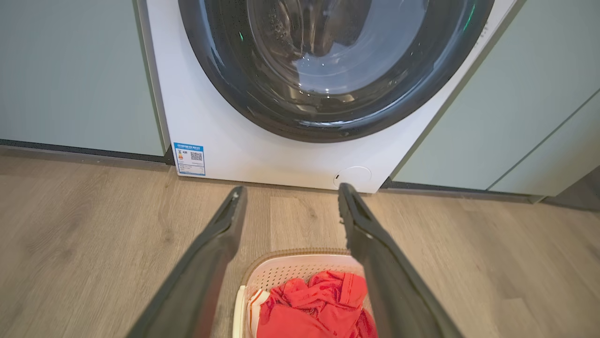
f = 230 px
- depth reading for the basket at [290, 269]: 45 centimeters.
- sensor-to-pixel [131, 283] distance: 46 centimeters.
- viewer distance to pixel [179, 80]: 43 centimeters.
- pixel [67, 96] distance from lens: 45 centimeters.
